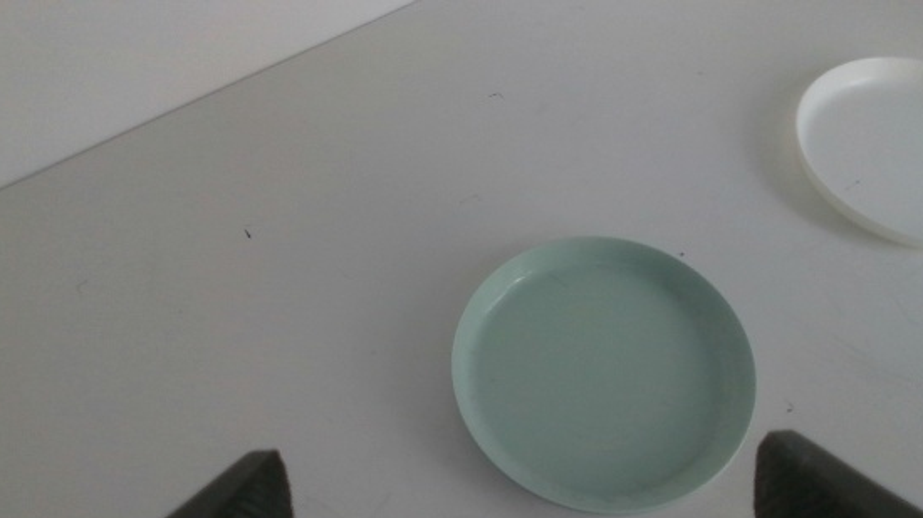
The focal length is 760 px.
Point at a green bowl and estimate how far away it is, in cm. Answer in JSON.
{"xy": [603, 372], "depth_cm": 50.7}
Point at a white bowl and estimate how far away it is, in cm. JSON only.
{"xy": [917, 150], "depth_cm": 61.9}
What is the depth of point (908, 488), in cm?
45.8
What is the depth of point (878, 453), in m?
0.471
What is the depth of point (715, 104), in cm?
66.5
